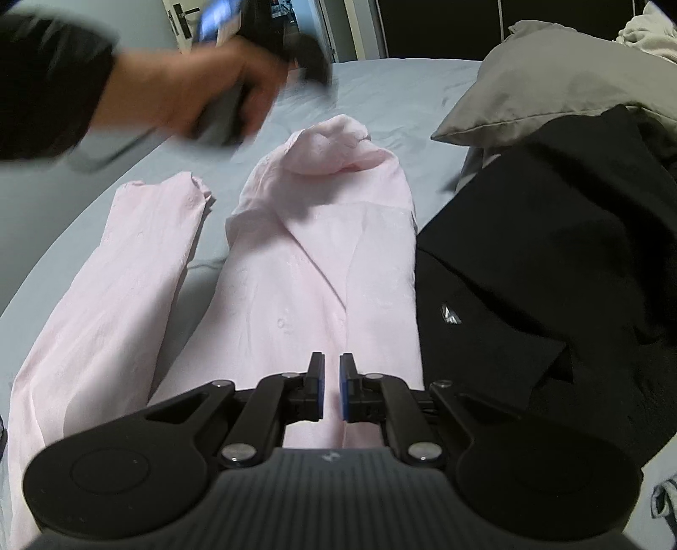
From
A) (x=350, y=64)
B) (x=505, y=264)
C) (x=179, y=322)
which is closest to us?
(x=505, y=264)

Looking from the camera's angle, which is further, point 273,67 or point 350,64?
point 350,64

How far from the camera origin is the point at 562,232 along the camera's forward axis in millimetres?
153

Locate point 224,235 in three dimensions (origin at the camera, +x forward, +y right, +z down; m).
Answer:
(0.373, -0.138, -0.061)

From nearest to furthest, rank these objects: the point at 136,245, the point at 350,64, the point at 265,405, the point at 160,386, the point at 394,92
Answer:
the point at 265,405 < the point at 160,386 < the point at 136,245 < the point at 394,92 < the point at 350,64

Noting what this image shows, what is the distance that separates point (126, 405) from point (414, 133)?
533 millimetres

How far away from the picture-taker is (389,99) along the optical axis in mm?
601

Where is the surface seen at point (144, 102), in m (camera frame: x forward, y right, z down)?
(0.164, -0.134, -0.128)

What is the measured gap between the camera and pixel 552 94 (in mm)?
189

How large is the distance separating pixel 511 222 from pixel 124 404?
34.9cm

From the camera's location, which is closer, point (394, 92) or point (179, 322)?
point (179, 322)

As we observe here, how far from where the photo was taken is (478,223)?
0.192m

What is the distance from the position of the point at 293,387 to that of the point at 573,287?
0.544 feet

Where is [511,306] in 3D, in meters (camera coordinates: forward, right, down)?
(0.167, 0.104, 0.013)

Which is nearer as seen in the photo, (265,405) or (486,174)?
(265,405)

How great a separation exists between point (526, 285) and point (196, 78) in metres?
0.258

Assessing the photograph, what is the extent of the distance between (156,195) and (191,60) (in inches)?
13.14

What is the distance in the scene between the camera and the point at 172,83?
167 millimetres

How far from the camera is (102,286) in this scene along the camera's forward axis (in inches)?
14.70

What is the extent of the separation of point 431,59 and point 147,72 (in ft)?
3.440

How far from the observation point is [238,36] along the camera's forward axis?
0.178 meters

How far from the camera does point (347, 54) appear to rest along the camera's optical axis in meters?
2.897

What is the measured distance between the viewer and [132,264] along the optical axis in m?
0.386
